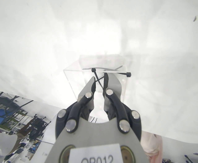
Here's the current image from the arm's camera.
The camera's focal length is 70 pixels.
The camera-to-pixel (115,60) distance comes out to 115 millimeters.
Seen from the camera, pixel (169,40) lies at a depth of 83 millimeters.
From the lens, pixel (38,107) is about 2669 millimeters away.
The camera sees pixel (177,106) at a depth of 136 millimeters.
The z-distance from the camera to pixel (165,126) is 185 millimeters.
